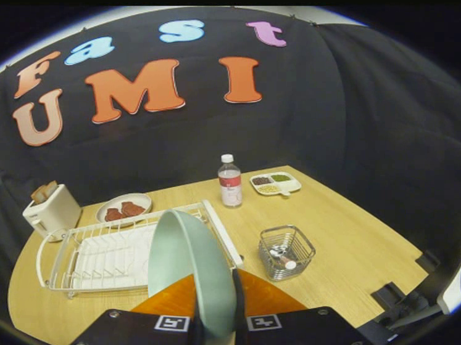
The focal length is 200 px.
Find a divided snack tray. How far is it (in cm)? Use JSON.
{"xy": [275, 183], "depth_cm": 67.2}
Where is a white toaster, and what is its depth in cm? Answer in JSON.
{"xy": [52, 212], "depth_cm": 45.9}
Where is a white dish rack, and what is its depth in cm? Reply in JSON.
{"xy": [102, 256], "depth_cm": 45.8}
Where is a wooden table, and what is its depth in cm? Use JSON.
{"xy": [355, 244], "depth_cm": 40.7}
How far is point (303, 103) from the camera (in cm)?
73.0
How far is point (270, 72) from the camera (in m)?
0.635
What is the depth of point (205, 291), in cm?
9.9
